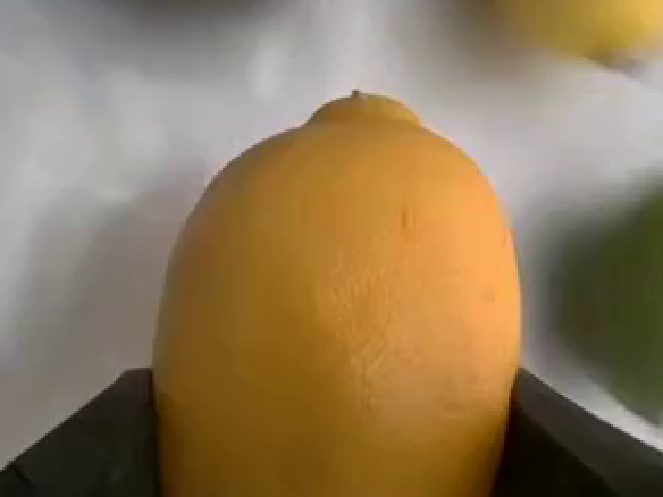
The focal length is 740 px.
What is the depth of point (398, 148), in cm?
9.1
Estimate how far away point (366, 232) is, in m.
0.084
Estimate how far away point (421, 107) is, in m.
0.192
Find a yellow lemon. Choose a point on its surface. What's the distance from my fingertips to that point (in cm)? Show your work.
Where the fingertips would meet: pixel (318, 402), depth ≈ 10.9 cm
Yellow lemon: pixel (337, 352), depth ≈ 8.2 cm
Ahead = object depth − fingertip depth = 8.2 − 10.9 = -2.7 cm
Right of the fingertips ≈ 0.0 cm
Down from the fingertips ≈ -1.0 cm
Total distance = √(ahead² + right² + down²) = √((-2.7)² + 0.0² + (-1.0)²) = 2.9 cm
